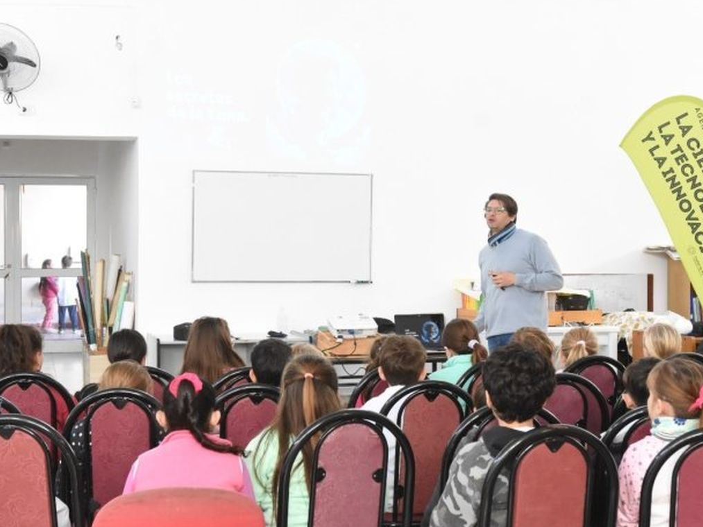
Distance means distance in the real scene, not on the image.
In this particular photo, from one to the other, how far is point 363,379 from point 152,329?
4005 millimetres

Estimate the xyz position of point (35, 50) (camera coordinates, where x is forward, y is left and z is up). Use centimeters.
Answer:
(772, 223, 150)

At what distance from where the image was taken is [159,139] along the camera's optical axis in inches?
316

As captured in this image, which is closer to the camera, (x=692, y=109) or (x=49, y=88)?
(x=692, y=109)

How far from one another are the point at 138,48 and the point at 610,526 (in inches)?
236

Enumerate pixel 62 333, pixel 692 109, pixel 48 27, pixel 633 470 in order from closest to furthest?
pixel 633 470 < pixel 692 109 < pixel 48 27 < pixel 62 333

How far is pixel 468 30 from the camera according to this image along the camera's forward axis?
8.48 m

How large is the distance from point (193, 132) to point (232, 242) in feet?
2.82

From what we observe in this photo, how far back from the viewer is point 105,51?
311 inches

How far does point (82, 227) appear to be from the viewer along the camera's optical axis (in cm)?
1181

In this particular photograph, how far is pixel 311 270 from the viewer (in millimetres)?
8288

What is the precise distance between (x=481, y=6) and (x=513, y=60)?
1.58ft

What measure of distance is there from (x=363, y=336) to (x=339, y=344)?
0.71ft

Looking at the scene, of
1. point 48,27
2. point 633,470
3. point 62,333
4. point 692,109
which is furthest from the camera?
point 62,333

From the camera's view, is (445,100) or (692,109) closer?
(692,109)

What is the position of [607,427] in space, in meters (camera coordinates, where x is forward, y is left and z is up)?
(4.21, -0.98, -0.63)

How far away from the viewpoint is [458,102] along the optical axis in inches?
334

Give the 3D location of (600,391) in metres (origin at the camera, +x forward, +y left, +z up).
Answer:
(4.41, -1.00, -0.51)

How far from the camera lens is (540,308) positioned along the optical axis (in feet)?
21.2

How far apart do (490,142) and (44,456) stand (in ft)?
20.1

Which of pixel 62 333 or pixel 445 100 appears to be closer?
pixel 445 100

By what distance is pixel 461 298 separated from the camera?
843cm

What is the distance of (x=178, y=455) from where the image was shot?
2.92 m
